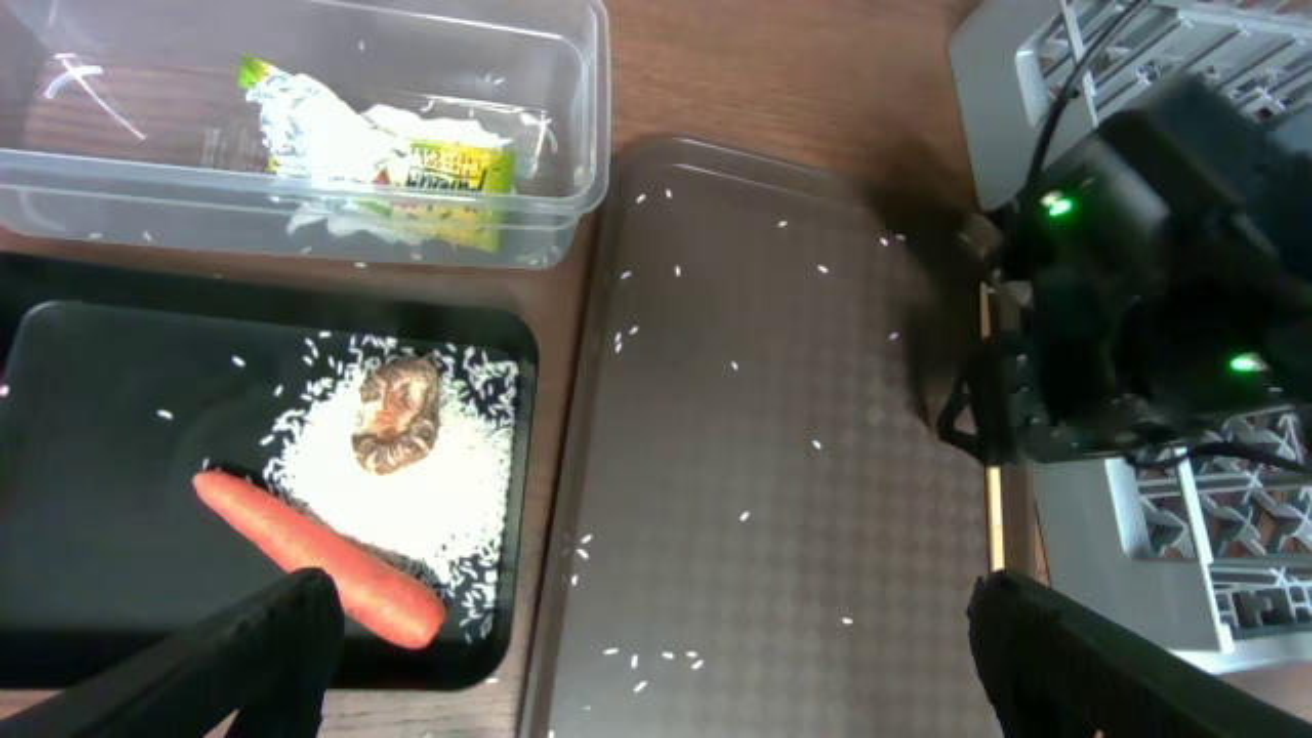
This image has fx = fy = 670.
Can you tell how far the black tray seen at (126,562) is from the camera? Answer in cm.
approx. 31.5 cm

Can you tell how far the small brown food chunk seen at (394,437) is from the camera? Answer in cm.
approx. 33.5 cm

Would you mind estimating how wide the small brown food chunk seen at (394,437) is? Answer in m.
approx. 0.038 m

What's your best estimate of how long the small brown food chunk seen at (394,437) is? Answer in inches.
approx. 2.3 in

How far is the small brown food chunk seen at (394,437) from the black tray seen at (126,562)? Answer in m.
approx. 0.136 m

